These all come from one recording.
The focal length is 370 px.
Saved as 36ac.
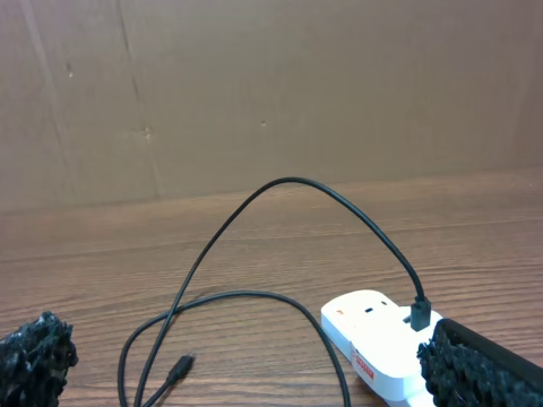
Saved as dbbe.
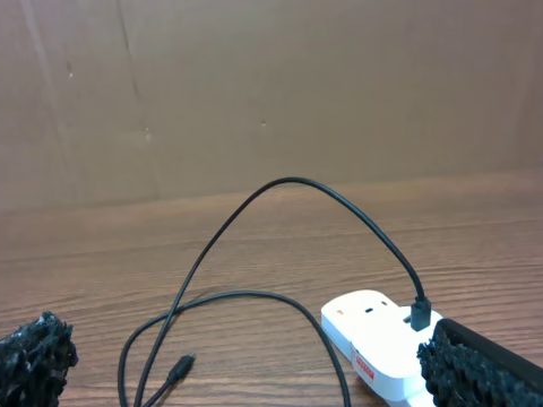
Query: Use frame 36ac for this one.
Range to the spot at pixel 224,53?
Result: 55.1 centimeters
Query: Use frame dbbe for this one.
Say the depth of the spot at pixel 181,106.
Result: 58.0 centimeters
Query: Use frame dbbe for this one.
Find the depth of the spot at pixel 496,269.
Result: 40.3 centimeters
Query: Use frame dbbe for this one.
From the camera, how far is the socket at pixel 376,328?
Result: 27.0 centimeters
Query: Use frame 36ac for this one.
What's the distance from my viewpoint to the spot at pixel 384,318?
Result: 27.8 centimeters
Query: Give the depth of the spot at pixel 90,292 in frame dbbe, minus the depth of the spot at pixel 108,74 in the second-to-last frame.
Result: -14.5 centimeters
